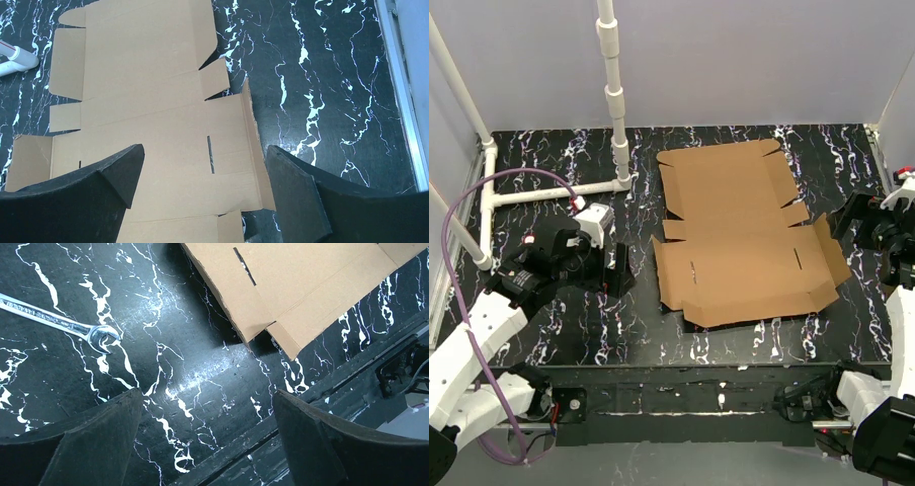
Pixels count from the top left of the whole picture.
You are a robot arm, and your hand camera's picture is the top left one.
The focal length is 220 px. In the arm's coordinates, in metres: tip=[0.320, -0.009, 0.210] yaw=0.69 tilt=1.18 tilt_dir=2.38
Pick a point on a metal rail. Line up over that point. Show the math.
Metal rail: pixel (402, 90)
Spot straight below the gripper: (245, 171)
Gap right in the picture: about 0.222 m
Gap up in the picture: about 0.101 m
Picture right, in the arm's axes = (cos(yaw), sin(yaw)) = (cos(0.69), sin(0.69)) = (0.771, 0.637)
Picture up, in the arm's axes = (-sin(yaw), cos(yaw)) = (-0.637, 0.771)
Move = gap right * picture right + gap up * picture up = 0.222 * (0.771, 0.637) + 0.101 * (-0.637, 0.771) = (0.107, 0.219) m
Goal = tip + move = (0.320, -0.009) + (0.107, 0.219) = (0.427, 0.210) m
Length of the move = sqrt(0.107^2 + 0.219^2) = 0.244 m
Lined up to begin with (within 0.02 m)? 0.244 >= 0.02, so no
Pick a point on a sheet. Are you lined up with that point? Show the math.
Sheet: pixel (152, 101)
Spot straight below the gripper: (245, 171)
Gap right in the picture: about -0.163 m
Gap up in the picture: about 0.129 m
Picture right, in the arm's axes = (cos(yaw), sin(yaw)) = (cos(0.69), sin(0.69)) = (0.771, 0.637)
Picture up, in the arm's axes = (-sin(yaw), cos(yaw)) = (-0.637, 0.771)
Move = gap right * picture right + gap up * picture up = -0.163 * (0.771, 0.637) + 0.129 * (-0.637, 0.771) = (-0.208, -0.004) m
Goal = tip + move = (0.320, -0.009) + (-0.208, -0.004) = (0.112, -0.013) m
Length of the move = sqrt((-0.208)^2 + (-0.004)^2) = 0.208 m
Lined up (within 0.02 m)? 0.208 >= 0.02, so no
